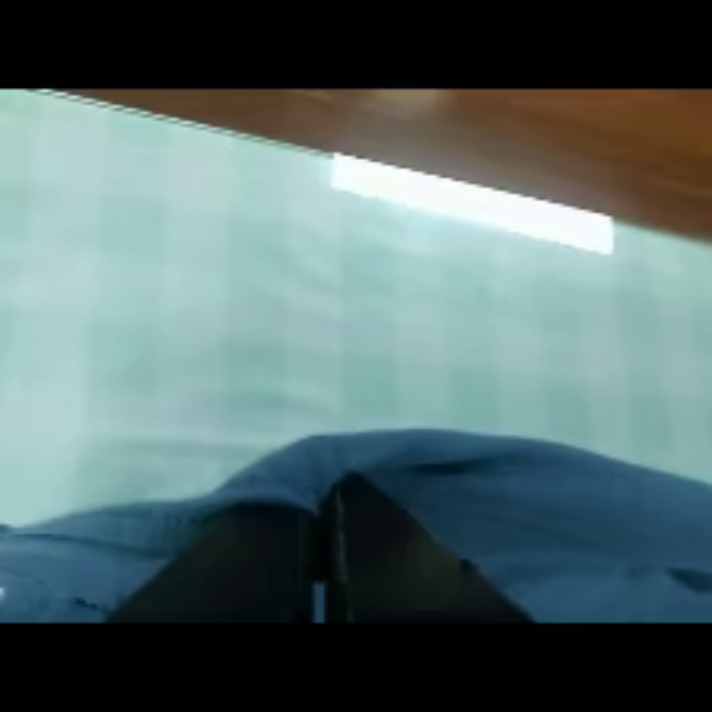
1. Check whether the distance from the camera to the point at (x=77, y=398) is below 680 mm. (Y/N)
Y
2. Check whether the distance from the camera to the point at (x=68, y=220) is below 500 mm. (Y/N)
Y
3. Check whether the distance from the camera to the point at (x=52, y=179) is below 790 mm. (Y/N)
Y
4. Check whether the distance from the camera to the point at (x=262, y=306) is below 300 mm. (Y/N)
N
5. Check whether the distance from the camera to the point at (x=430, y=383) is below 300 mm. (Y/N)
N
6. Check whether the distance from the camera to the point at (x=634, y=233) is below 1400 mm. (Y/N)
Y
